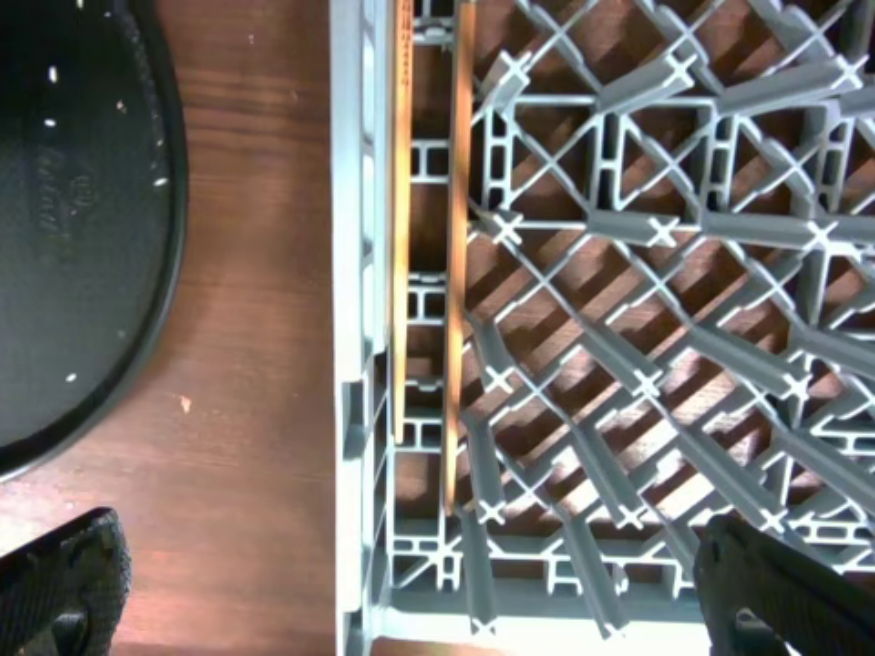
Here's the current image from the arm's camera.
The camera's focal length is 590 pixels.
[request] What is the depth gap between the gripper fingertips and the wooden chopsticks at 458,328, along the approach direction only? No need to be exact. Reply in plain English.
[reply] Ignoring sideways offset, the wooden chopsticks at 458,328 are ahead of the fingertips along the gripper's pointing direction by 19cm.
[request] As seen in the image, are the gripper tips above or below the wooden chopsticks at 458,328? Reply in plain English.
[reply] The gripper tips appear below the wooden chopsticks at 458,328 in the image.
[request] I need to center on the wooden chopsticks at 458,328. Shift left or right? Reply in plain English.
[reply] The side of the gripper that the wooden chopsticks at 458,328 is on is the right.
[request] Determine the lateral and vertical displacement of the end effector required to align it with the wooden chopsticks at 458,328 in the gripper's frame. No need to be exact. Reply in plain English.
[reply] Aligning the claw with the wooden chopsticks at 458,328 in gripper coordinates takes 3cm to the right and 5cm down.
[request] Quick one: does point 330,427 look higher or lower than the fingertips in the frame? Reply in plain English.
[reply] In the frame, point 330,427 appears higher than the fingertips.
